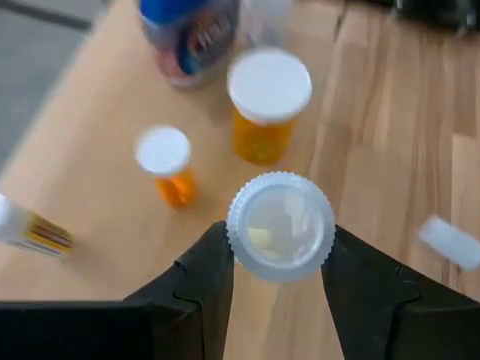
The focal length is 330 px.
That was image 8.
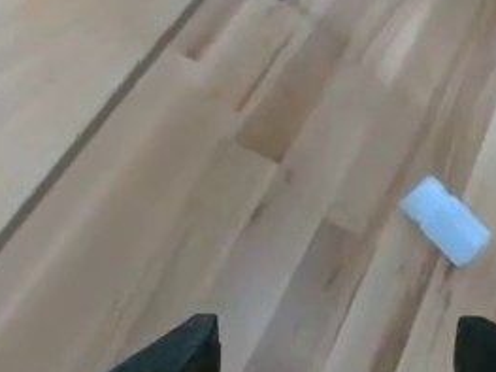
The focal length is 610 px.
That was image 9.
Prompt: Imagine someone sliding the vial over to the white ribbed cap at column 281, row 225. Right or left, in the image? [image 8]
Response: right

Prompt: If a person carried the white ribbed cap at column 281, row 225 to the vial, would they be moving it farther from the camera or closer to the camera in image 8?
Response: farther

